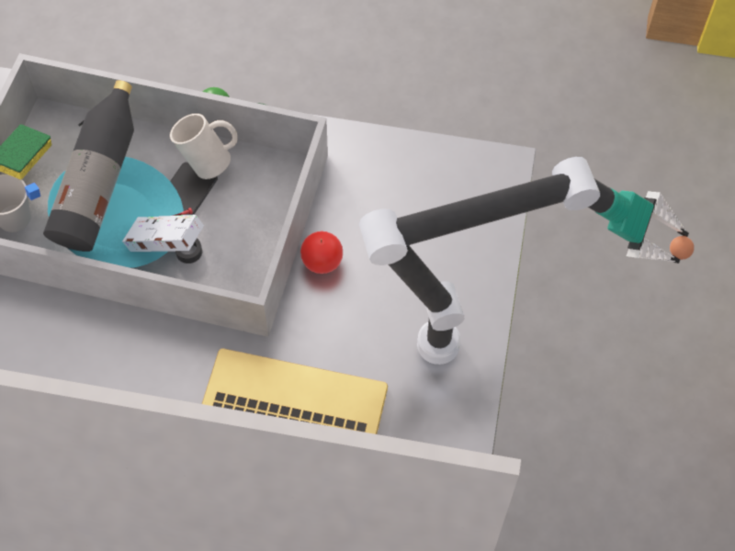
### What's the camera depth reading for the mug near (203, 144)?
Depth: 2.21 metres.

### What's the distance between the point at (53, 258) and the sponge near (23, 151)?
roughly 0.25 metres

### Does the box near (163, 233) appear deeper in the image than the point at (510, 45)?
No

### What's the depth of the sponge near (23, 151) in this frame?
2.21 metres, roughly.

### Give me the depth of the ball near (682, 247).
Close to 2.03 metres.

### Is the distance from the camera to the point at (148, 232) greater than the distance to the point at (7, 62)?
No

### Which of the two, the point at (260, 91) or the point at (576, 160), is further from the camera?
The point at (260, 91), by depth.

